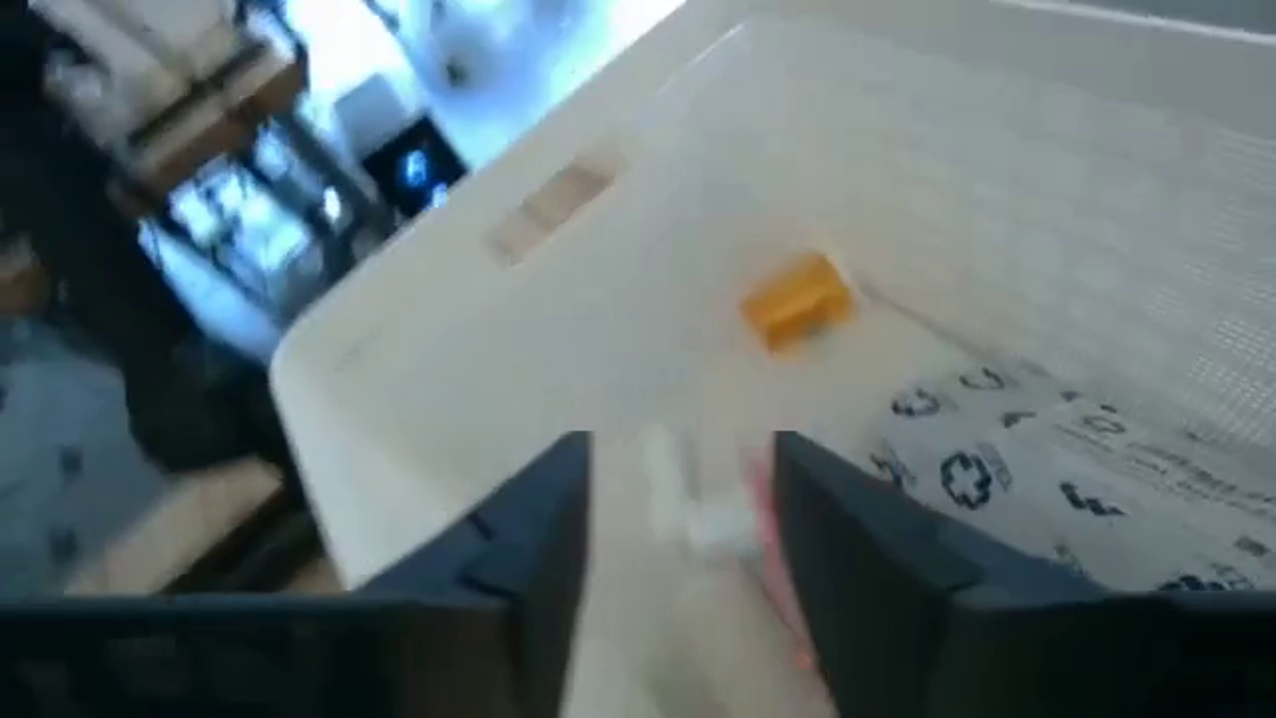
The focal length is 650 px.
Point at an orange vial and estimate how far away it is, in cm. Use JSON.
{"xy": [798, 300], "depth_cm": 40.9}
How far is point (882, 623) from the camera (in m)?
0.069
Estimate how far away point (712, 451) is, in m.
0.390
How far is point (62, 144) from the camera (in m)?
0.371
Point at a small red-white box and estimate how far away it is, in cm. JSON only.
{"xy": [702, 513], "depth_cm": 36.7}
